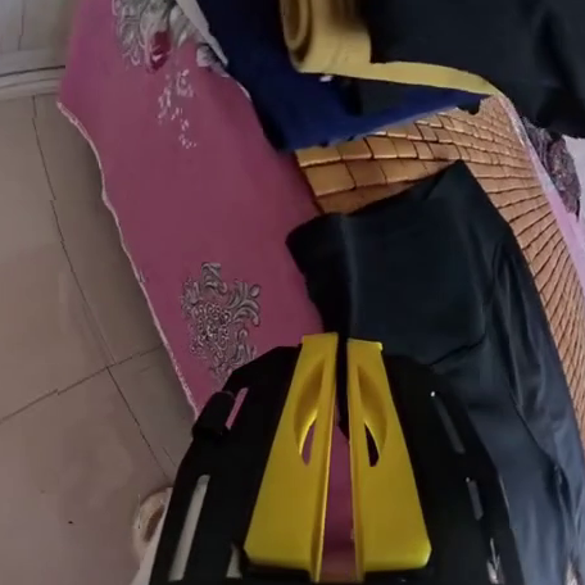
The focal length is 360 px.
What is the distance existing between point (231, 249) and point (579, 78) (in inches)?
11.29

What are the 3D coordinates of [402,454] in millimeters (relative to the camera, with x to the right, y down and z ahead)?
(24, 36, 73)

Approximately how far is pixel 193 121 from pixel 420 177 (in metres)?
0.215

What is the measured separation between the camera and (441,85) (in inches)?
8.50

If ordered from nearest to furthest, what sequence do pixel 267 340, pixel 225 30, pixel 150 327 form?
pixel 225 30
pixel 267 340
pixel 150 327

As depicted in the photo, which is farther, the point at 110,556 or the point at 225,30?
the point at 110,556

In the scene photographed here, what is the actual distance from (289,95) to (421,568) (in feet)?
0.785

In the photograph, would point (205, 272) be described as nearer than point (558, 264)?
Yes

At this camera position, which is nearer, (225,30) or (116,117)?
(225,30)

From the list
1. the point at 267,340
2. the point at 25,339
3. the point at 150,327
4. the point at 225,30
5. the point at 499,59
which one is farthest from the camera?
the point at 150,327

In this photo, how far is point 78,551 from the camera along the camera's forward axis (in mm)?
454

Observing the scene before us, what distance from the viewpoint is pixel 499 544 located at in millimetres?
51

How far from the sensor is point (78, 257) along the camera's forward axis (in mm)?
633

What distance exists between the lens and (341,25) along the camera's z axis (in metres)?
0.162

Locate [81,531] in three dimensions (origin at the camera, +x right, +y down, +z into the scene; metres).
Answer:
(-0.376, 0.382, 0.472)

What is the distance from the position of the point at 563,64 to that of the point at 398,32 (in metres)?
0.115

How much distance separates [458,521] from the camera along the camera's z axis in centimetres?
5.6

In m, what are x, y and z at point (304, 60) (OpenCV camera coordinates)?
(0.003, -0.131, 0.183)

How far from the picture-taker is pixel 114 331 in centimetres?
63.5

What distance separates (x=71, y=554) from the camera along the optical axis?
0.443m

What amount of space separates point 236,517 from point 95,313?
2.171ft

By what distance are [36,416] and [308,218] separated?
0.571 meters

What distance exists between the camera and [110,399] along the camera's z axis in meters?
0.589
